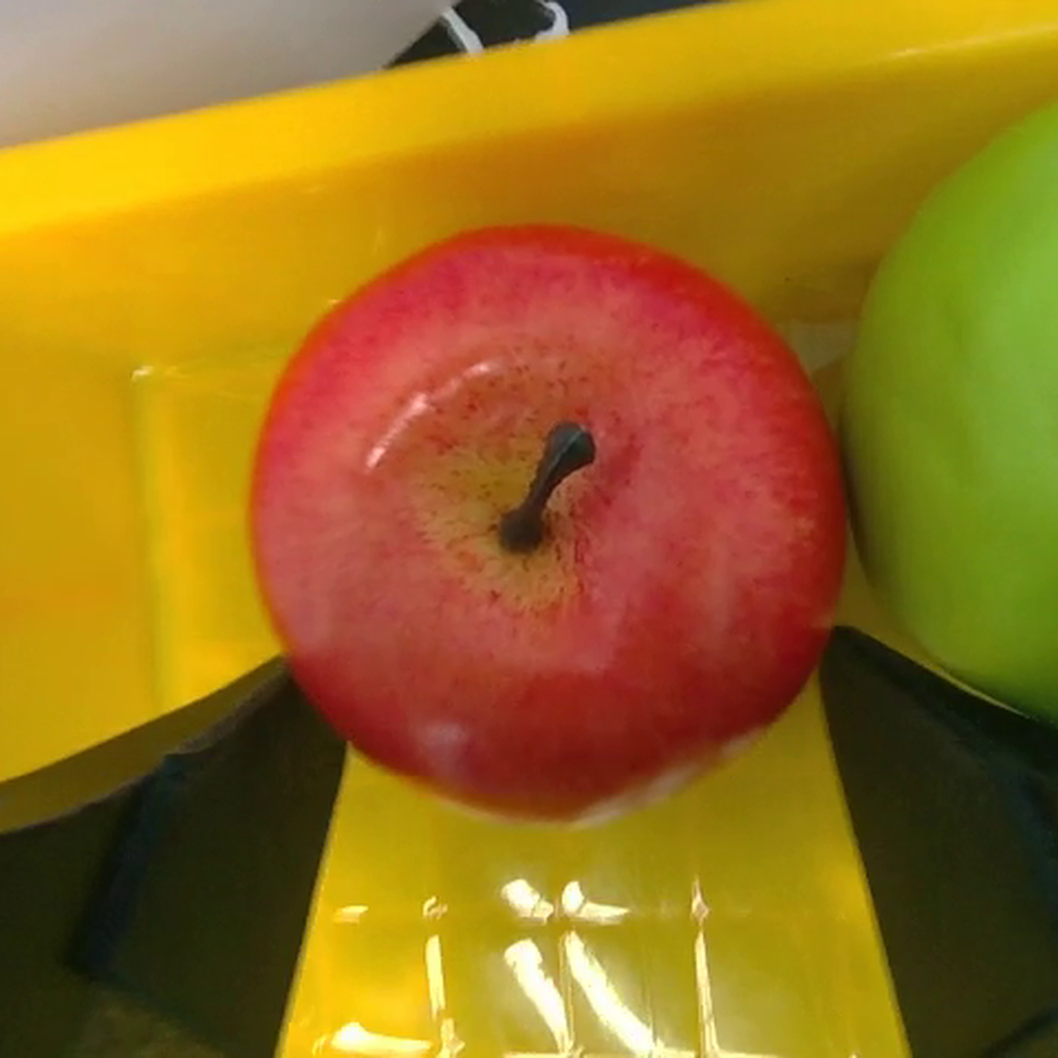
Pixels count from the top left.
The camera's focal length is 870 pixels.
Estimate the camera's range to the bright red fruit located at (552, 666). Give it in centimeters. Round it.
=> 9 centimeters
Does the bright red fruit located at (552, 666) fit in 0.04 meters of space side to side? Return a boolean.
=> False
